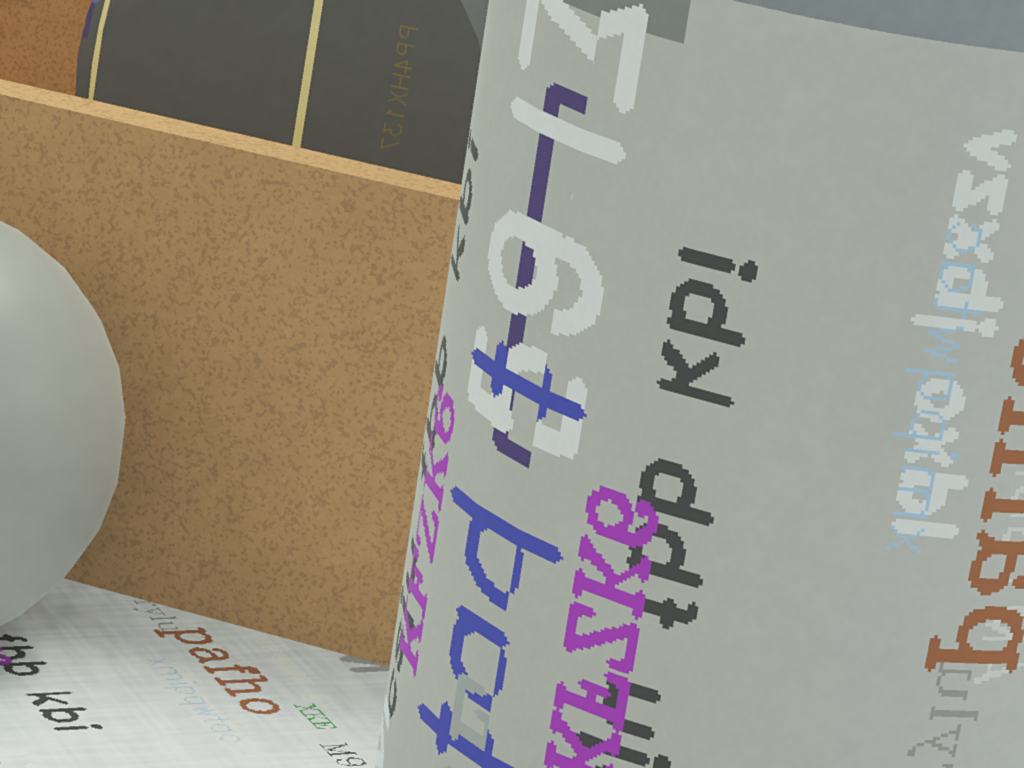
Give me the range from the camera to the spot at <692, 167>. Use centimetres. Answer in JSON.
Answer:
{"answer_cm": 30.3}
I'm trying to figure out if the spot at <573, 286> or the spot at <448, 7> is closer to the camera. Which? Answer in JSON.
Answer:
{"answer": "spot at <573, 286>"}
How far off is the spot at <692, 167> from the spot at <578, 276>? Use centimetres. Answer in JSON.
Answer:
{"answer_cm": 1.6}
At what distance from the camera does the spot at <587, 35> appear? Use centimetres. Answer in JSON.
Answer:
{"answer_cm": 30.9}
